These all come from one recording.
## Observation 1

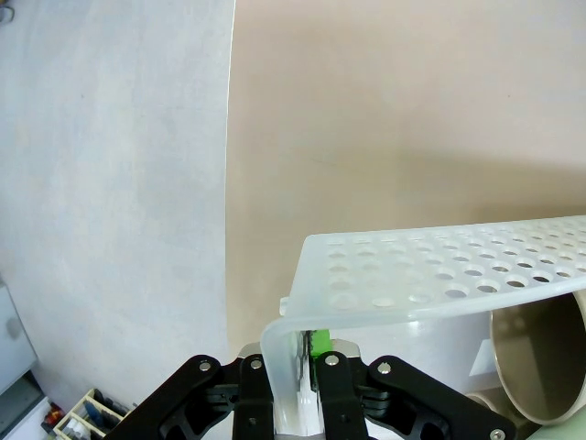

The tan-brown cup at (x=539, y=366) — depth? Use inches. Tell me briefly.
Looking through the camera, the tan-brown cup at (x=539, y=366) is about 6.4 inches away.

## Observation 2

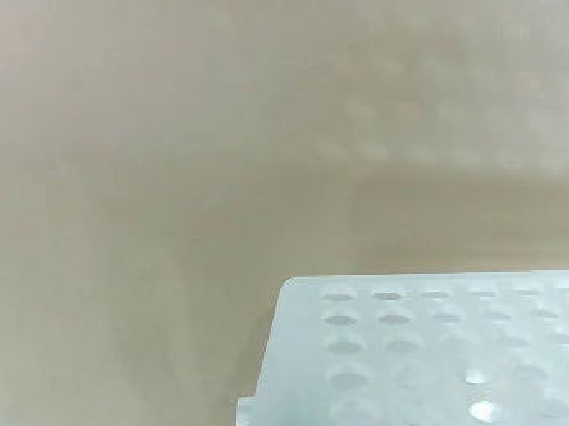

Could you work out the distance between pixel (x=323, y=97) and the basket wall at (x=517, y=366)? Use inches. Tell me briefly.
distance from pixel (x=323, y=97) to the basket wall at (x=517, y=366) is roughly 3.2 inches

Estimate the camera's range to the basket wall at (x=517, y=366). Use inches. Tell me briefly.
The camera is separated from the basket wall at (x=517, y=366) by 4.2 inches.

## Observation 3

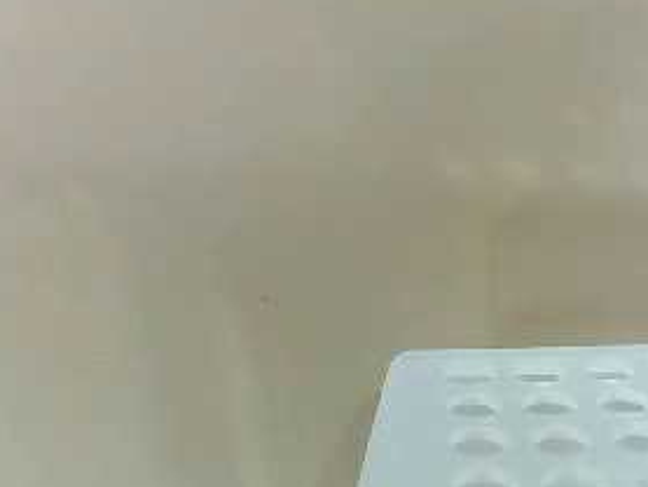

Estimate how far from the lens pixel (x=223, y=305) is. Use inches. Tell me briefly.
From the lens, pixel (x=223, y=305) is about 6.8 inches away.

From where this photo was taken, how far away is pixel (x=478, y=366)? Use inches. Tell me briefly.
In camera coordinates, pixel (x=478, y=366) has a depth of 5.6 inches.

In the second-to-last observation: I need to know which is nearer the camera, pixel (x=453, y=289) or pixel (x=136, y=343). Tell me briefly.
Comparing pixel (x=453, y=289) and pixel (x=136, y=343), the smaller distance from the camera belongs to pixel (x=453, y=289).

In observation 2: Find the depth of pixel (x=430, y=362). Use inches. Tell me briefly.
The z-distance from the camera to pixel (x=430, y=362) is 4.3 inches.

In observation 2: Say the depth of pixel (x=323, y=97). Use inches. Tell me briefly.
Pixel (x=323, y=97) appears at a camera distance of 6.0 inches.

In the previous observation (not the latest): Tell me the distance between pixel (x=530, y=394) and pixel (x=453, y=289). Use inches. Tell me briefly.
The direct distance between pixel (x=530, y=394) and pixel (x=453, y=289) works out to 1.6 inches.

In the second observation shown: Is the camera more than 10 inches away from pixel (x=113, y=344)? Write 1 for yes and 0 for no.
0

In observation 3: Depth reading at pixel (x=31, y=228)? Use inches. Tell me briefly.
Pixel (x=31, y=228) appears at a camera distance of 6.9 inches.

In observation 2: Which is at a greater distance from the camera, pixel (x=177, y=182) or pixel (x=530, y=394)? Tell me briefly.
Of pixel (x=177, y=182) and pixel (x=530, y=394), the one with the larger depth is pixel (x=177, y=182).

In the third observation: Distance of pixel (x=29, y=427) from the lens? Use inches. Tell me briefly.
Relative to the camera, pixel (x=29, y=427) sits at a depth of 7.7 inches.

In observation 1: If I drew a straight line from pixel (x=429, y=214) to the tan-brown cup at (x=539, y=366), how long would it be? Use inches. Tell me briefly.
The distance from pixel (x=429, y=214) to the tan-brown cup at (x=539, y=366) is 5.2 inches.

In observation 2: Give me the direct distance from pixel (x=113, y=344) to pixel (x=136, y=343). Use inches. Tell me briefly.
The Euclidean distance from pixel (x=113, y=344) to pixel (x=136, y=343) measures 0.3 inches.

